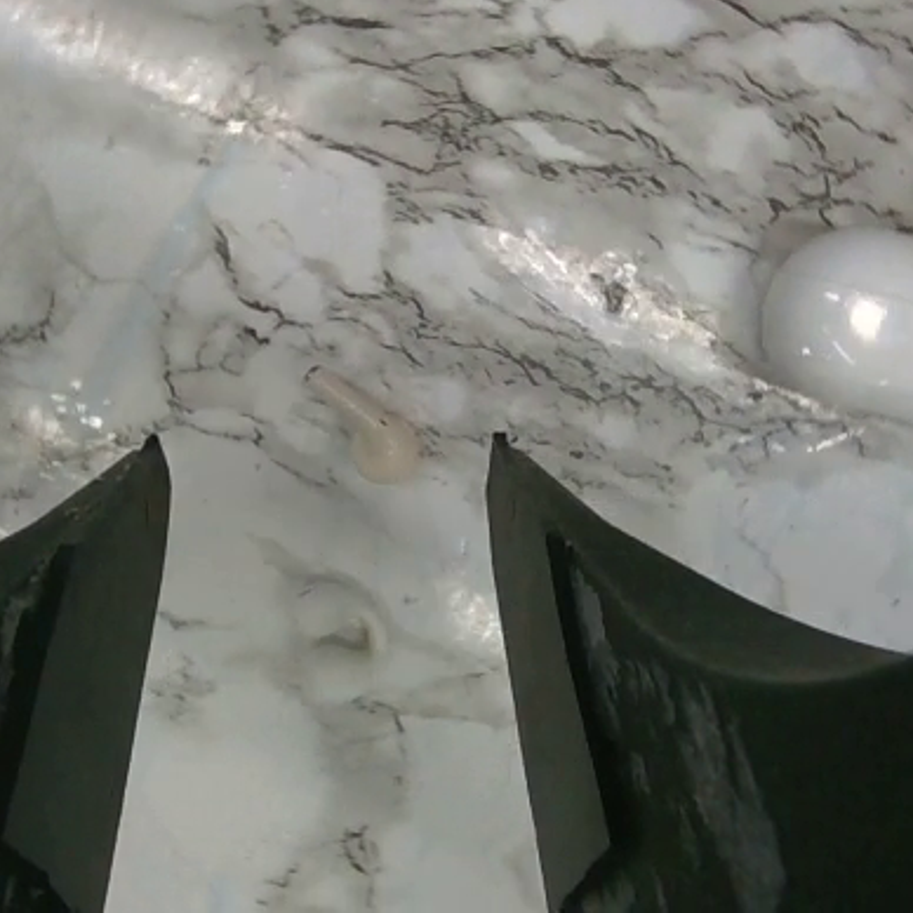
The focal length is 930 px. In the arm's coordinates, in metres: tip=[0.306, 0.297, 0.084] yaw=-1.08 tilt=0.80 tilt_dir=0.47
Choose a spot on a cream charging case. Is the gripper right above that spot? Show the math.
Cream charging case: pixel (883, 323)
Going straight down, the gripper lands at: (330, 414)
Offset right in the image ≈ 0.118 m
Offset up in the image ≈ 0.021 m
Image right, in the arm's axes = (cos(yaw), sin(yaw)) = (cos(-1.08), sin(-1.08)) = (0.471, -0.882)
Image up, in the arm's axes = (-sin(yaw), cos(yaw)) = (0.882, 0.471)
Move = offset right × image right + offset up × image up = 0.118 × (0.471, -0.882) + 0.021 × (0.882, 0.471) = (0.074, -0.094) m
Goal = tip + move = (0.306, 0.297) + (0.074, -0.094) = (0.380, 0.203) m
Distance to move = √(0.074² + (-0.094)²) = 0.120 m
Lined up (within 0.02 m)? 0.120 ≥ 0.02, so no
